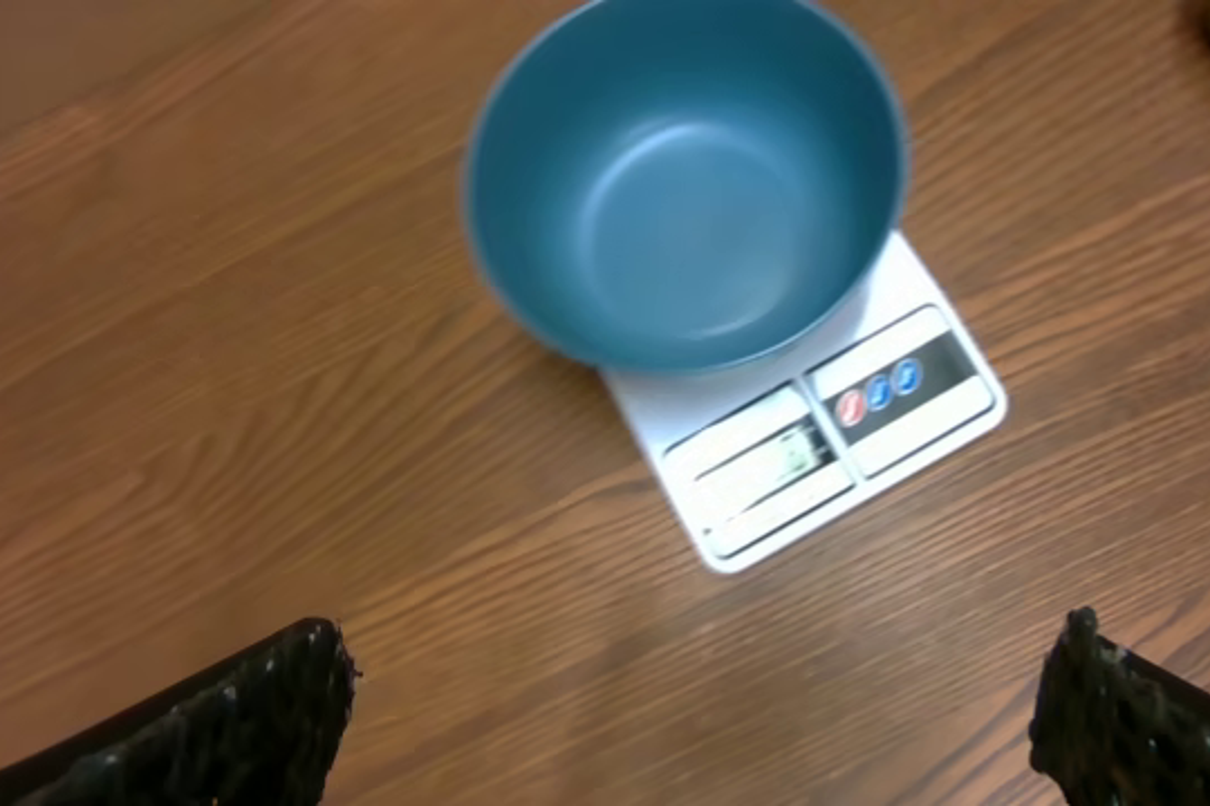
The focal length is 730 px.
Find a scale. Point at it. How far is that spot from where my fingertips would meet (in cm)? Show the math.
Where the fingertips would meet: at (696, 662), depth ≈ 9.5 cm
Scale: at (778, 437), depth ≈ 32.5 cm
Ahead = object depth - fingertip depth = 32.5 - 9.5 = 23.0 cm
Right of the fingertips ≈ 3.4 cm
Down from the fingertips ≈ -1.9 cm
Total distance = √(ahead² + right² + down²) = √(23.0² + 3.4² + (-1.9)²) = 23.3 cm
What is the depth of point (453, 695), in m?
0.332
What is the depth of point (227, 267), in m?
0.406
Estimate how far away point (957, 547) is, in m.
0.323
